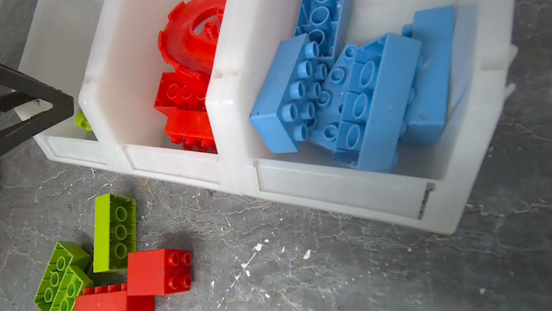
Operator: Numbering the items starting from the image's right edge, which gets number 1, the green lego located at (113, 208) or the blue lego located at (283, 107)?
[A] the blue lego
[B] the green lego
Robot: A
Operator: Would the blue lego located at (283, 107) have to move rightward in the image to sit directly above or below the red lego located at (159, 270)?
[A] no
[B] yes
Robot: A
Operator: Reading the picture downward from its upper edge, which comes last, the blue lego located at (283, 107) or the green lego located at (113, 208)?
[A] the green lego
[B] the blue lego
Robot: A
